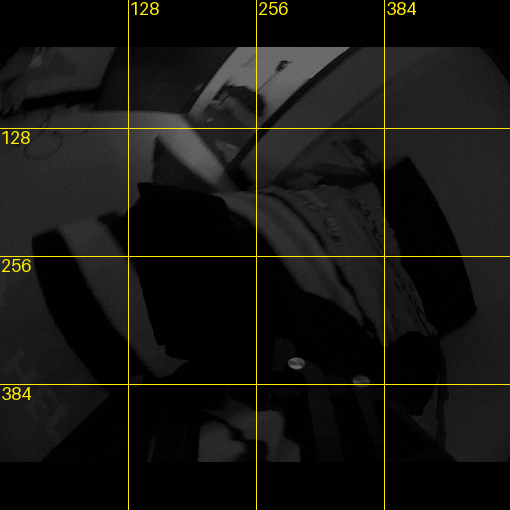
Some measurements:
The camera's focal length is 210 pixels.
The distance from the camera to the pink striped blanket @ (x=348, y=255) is 58.0 cm.
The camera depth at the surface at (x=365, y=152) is 120.1 cm.
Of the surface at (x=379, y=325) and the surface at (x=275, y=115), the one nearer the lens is the surface at (x=379, y=325).
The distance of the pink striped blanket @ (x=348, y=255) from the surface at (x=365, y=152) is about 106.5 cm.
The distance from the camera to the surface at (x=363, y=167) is 120.9 cm.
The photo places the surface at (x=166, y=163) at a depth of 48.7 cm.
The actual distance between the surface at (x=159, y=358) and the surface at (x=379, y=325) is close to 59.9 cm.
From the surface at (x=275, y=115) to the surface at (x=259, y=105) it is 104.8 cm.
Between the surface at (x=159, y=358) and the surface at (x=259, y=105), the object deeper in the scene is the surface at (x=259, y=105).
